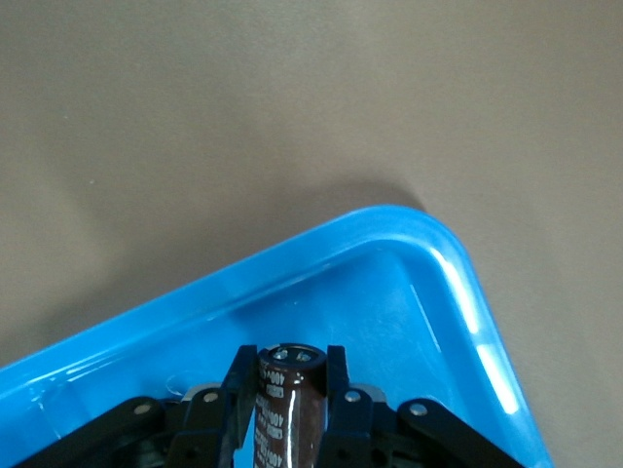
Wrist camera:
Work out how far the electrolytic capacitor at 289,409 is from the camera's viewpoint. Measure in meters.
Its depth is about 0.146 m.
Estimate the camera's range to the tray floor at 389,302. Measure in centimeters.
Maybe 18.4 cm.
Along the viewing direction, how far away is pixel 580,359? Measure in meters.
That's 0.184 m.
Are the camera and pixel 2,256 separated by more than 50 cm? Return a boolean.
False
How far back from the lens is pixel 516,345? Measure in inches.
Estimated at 7.3 in.
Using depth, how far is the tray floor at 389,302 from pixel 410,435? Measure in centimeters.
They're about 8.4 cm apart.
